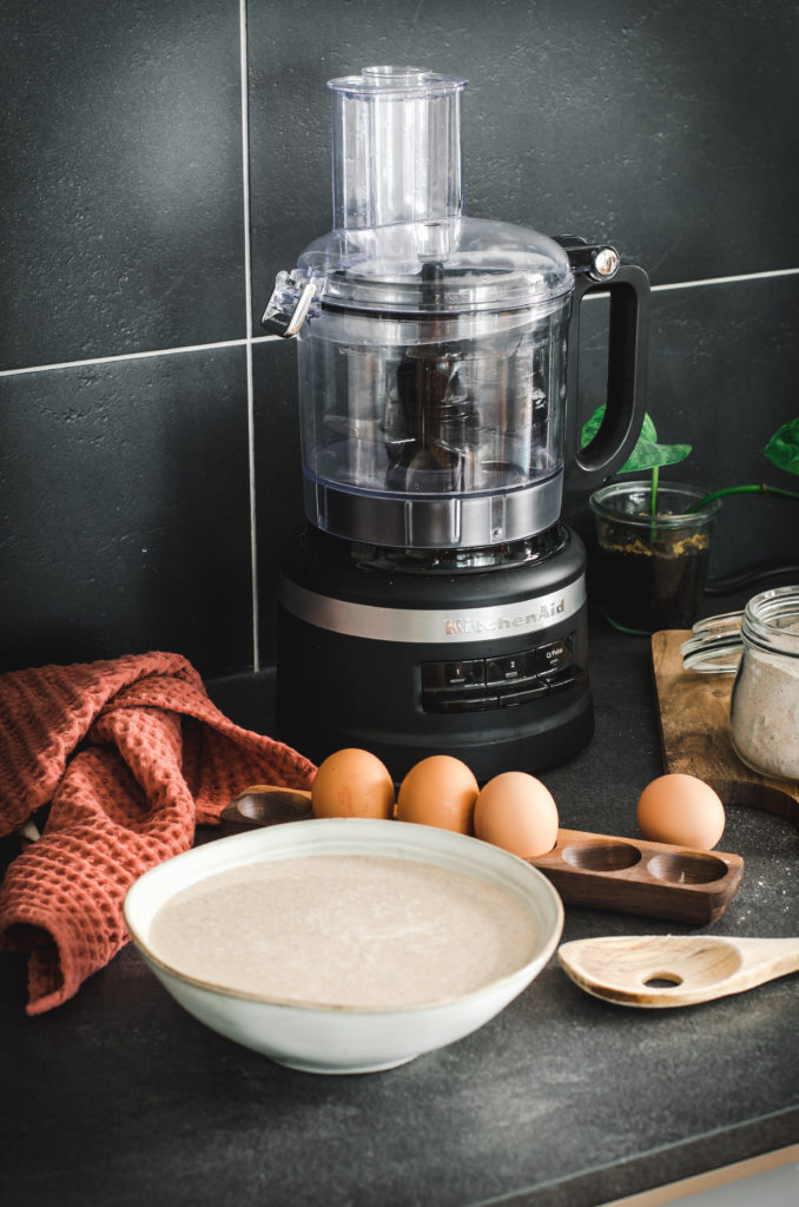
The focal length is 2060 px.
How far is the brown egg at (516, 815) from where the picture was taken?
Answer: Approx. 1.067 meters
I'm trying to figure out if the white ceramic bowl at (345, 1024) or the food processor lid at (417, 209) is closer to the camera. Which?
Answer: The white ceramic bowl
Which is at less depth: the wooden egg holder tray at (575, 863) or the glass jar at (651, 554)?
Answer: The wooden egg holder tray
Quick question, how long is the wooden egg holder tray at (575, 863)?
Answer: Approx. 0.267 meters
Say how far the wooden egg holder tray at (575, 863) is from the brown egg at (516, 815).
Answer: Approx. 0.048 meters
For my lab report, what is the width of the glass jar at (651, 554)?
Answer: Approx. 0.079 meters
